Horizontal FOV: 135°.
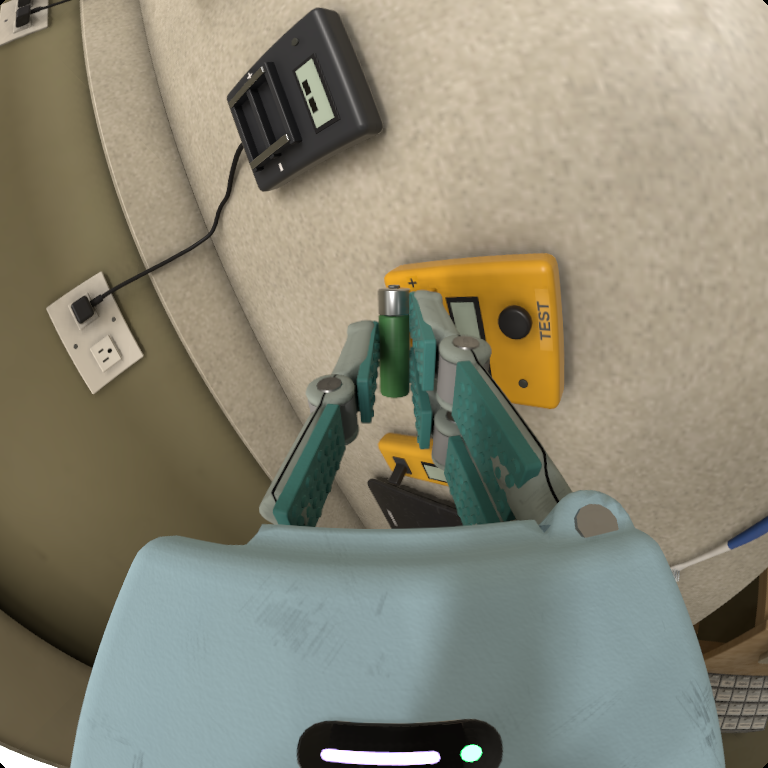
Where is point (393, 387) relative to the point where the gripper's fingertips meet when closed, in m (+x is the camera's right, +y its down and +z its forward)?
(0.000, 0.012, 0.015)

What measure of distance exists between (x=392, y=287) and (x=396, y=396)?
48 millimetres

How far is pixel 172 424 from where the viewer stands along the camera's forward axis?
0.350 metres

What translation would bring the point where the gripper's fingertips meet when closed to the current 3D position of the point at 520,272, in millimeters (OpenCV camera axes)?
(61, -42, 10)

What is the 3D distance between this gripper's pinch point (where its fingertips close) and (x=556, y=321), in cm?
8.6

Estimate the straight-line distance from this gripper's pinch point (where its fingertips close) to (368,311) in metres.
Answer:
0.134

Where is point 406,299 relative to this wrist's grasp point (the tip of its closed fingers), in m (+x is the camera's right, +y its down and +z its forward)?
(0.005, -0.025, 0.003)

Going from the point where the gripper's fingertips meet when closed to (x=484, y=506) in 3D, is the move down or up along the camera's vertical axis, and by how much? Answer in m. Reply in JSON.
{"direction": "down", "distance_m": 0.041}

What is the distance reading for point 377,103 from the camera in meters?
0.141

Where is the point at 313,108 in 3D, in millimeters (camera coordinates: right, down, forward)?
(-42, -163, 140)

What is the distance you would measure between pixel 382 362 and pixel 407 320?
2.2cm

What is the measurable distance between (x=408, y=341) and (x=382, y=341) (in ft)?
0.037

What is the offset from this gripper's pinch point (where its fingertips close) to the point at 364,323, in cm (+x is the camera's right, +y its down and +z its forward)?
(-1.2, -1.4, 0.3)

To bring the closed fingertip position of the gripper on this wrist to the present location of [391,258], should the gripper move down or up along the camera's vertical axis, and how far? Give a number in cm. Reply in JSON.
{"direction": "up", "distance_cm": 7.4}

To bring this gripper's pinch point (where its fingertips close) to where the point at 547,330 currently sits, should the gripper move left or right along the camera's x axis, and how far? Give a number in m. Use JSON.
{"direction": "right", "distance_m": 0.078}

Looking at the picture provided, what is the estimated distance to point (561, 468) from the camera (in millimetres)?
223

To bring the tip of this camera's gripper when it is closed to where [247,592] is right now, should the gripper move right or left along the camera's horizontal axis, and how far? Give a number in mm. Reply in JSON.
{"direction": "left", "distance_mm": 21}

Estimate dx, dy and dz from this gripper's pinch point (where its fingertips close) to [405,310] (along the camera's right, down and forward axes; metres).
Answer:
(0.005, -0.020, 0.004)

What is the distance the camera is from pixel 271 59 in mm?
127

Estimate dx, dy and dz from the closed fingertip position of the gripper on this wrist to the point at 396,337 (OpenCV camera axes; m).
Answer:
(0.001, -0.009, 0.007)
